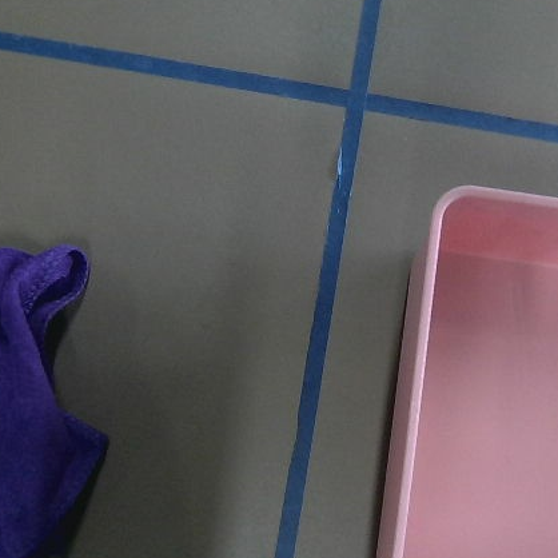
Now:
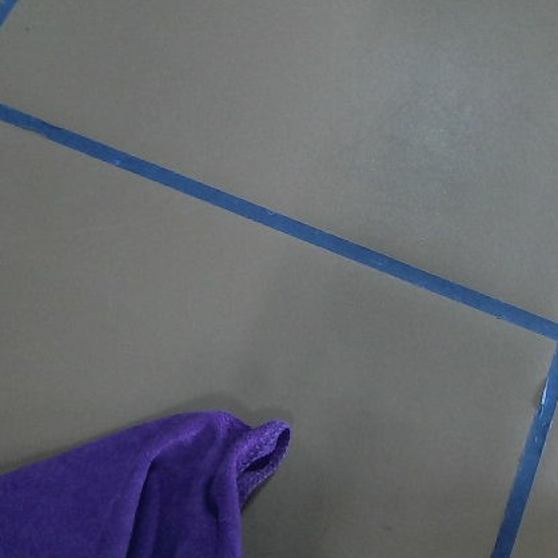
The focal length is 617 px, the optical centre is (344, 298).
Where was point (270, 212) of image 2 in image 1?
[15, 35]
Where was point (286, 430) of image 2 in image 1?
[74, 252]
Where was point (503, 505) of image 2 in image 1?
[315, 279]
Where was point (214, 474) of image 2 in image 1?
[0, 306]
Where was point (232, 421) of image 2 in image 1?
[14, 253]
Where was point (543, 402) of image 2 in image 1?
[340, 172]
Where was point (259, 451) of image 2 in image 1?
[45, 276]
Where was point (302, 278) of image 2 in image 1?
[65, 98]
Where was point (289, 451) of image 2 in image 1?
[90, 275]
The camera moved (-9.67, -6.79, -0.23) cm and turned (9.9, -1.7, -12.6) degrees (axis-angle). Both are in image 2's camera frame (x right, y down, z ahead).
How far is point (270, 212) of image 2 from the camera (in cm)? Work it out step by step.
In image 1: (15, 35)
Lens distortion: small
Corrected for the turn = (15, 35) rotated by (-9.9, 1.7, 12.6) degrees = (107, 98)
Parallax in x = 107 - 270 = -163 px
Pixels from centre = 107 - 344 = -237 px
Depth = (focal length * move right - pixels from centre * move ahead) / parallax = (617 * (-9.67) - (-237) * (-0.23)) / (-163) = (-5966.39 - 54.51) / (-163) = -6020.9 / (-163) = 36.9 cm
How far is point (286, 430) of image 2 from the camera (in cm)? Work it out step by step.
In image 1: (74, 252)
Lens distortion: small
Corrected for the turn = (74, 252) rotated by (-9.9, 1.7, 12.6) degrees = (102, 303)
Parallax in x = 102 - 286 = -184 px
Pixels from centre = 102 - 344 = -242 px
Depth = (focal length * move right - pixels from centre * move ahead) / parallax = (617 * (-9.67) - (-242) * (-0.23)) / (-184) = (-5966.39 - 55.66) / (-184) = -6022.05 / (-184) = 32.7 cm
